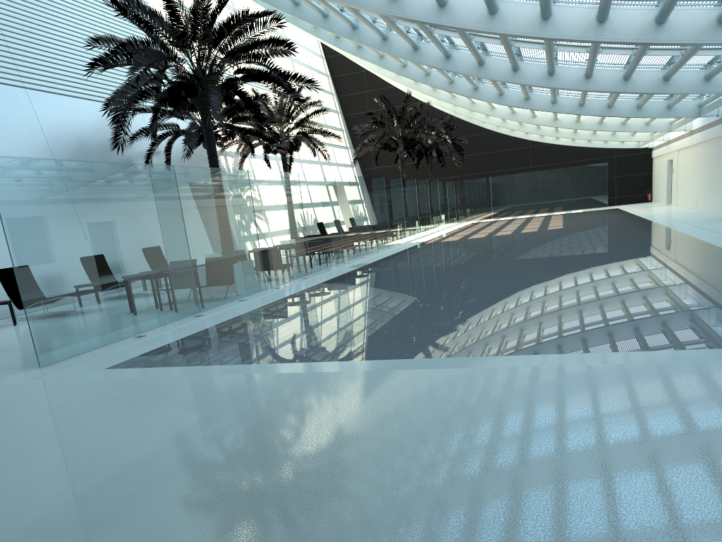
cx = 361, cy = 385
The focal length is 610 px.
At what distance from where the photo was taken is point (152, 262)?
10.3 meters

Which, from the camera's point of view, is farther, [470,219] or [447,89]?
[470,219]

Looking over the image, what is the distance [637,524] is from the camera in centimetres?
283

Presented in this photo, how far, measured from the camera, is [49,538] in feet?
11.0

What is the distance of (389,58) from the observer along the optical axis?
23250 millimetres

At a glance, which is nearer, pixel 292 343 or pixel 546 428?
pixel 546 428

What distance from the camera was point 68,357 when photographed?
335 inches

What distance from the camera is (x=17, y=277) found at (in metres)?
7.75

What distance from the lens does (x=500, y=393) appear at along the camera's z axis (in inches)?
194

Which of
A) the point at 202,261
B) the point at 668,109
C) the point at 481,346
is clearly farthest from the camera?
the point at 668,109

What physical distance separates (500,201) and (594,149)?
642 centimetres

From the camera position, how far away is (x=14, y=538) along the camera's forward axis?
340 centimetres

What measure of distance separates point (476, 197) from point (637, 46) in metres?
26.7

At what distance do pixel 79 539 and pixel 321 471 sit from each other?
1.40 m

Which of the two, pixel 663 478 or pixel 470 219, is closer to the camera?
pixel 663 478

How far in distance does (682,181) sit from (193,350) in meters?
28.4

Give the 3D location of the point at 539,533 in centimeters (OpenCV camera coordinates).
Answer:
(83, 69, 285)

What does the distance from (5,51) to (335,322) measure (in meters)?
14.0

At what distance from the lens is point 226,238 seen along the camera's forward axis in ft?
41.3

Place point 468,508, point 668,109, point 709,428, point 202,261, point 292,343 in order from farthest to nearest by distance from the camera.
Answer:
1. point 668,109
2. point 202,261
3. point 292,343
4. point 709,428
5. point 468,508

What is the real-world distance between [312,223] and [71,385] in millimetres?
11171

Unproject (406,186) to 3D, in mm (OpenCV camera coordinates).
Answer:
(2016, -8804, 27245)

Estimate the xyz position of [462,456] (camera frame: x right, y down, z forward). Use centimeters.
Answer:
(63, 44, 380)
